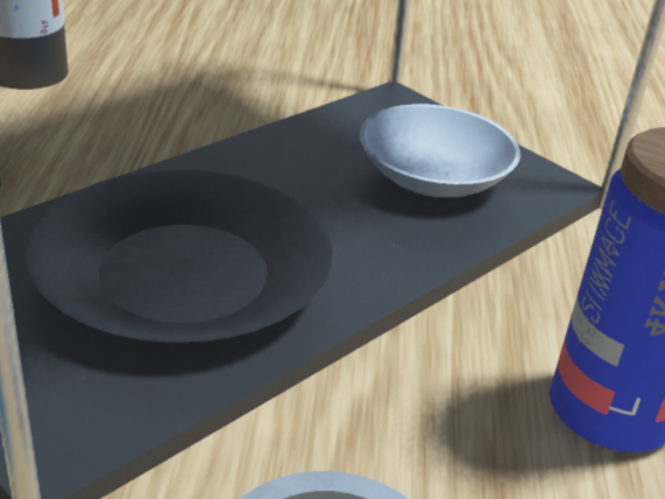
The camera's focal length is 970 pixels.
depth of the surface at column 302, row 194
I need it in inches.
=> 24.2 inches
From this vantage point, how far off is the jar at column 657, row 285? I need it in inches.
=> 15.9 inches
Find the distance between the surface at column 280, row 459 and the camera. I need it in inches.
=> 17.6 inches
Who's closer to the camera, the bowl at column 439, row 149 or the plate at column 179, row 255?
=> The plate
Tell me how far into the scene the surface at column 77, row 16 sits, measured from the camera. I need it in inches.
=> 33.1 inches
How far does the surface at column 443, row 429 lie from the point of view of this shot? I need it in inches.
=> 18.5 inches
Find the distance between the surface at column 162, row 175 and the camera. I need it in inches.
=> 22.9 inches
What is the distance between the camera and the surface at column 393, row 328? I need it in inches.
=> 20.9 inches
